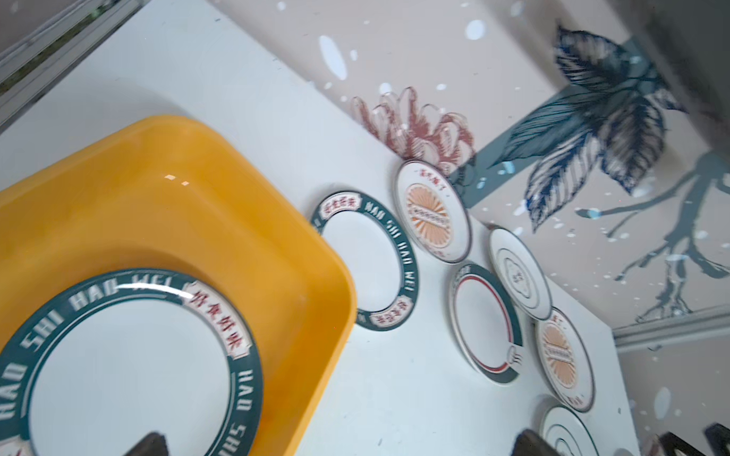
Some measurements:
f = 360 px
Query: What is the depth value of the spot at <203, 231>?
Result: 13.5 in.
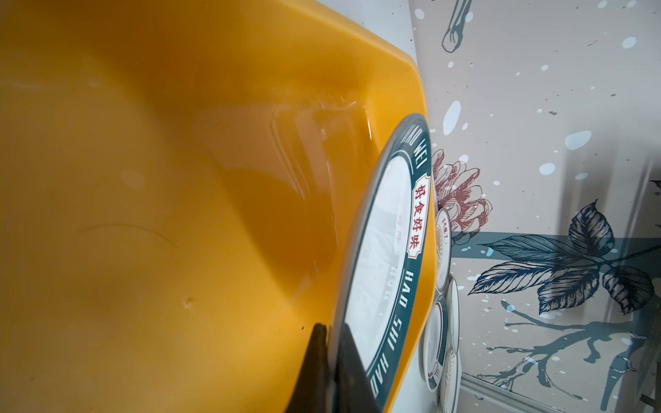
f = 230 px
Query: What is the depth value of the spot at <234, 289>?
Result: 5.7 in.
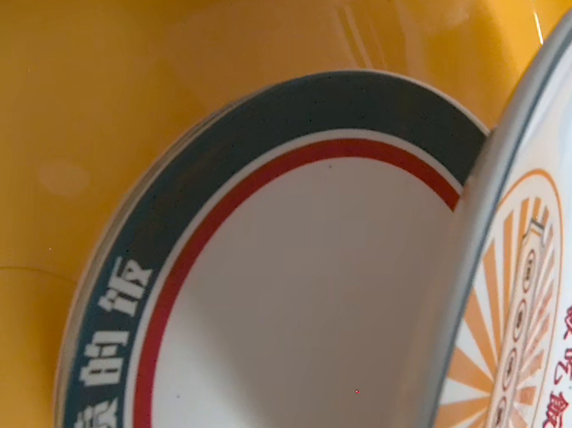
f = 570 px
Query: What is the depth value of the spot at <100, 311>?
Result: 5.1 in.
